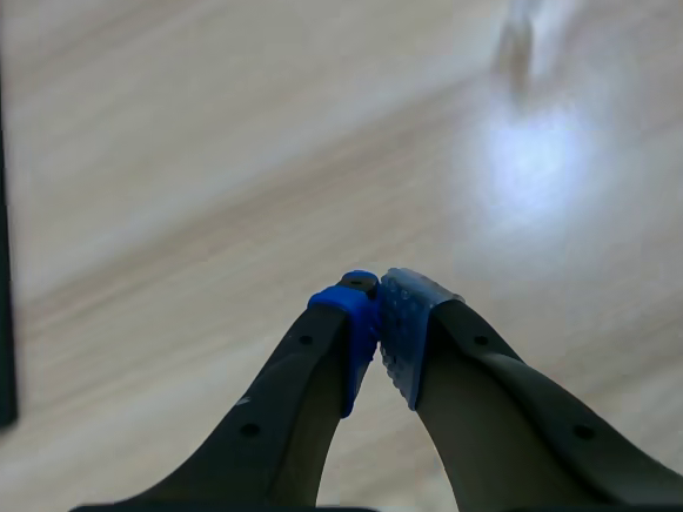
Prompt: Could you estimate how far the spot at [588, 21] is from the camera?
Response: 9.4 in

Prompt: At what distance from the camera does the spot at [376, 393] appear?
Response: 8.1 in

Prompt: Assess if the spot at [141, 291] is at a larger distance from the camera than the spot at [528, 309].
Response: yes

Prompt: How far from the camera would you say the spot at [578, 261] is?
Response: 8.0 in

